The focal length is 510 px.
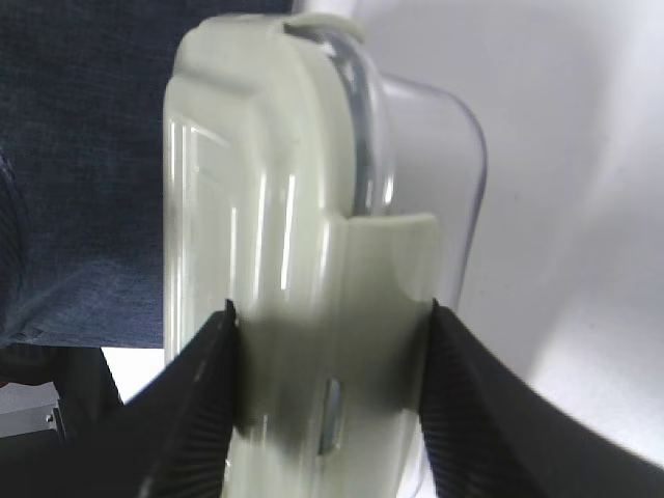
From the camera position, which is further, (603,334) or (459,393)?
(603,334)

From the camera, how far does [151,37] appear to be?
0.183 metres

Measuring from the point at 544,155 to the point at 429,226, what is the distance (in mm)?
60

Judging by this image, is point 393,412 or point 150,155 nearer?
point 393,412

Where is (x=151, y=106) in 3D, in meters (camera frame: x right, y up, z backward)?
(-0.066, 0.045, -0.184)

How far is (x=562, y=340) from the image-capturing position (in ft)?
0.427

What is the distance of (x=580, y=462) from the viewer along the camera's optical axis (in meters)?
0.062

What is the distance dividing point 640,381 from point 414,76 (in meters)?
0.108

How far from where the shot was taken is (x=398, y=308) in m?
0.093

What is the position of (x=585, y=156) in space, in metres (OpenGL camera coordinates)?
(0.061, 0.018, -0.124)

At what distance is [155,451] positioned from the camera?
65mm

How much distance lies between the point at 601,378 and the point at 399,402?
5.4 centimetres

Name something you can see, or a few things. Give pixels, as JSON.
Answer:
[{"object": "lunch box", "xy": [269, 206]}]

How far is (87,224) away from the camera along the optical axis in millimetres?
179

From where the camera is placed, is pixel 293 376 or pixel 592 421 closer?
pixel 293 376

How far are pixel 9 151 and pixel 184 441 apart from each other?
0.130m

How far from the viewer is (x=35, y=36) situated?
0.521 ft

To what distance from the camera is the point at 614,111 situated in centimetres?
11.9
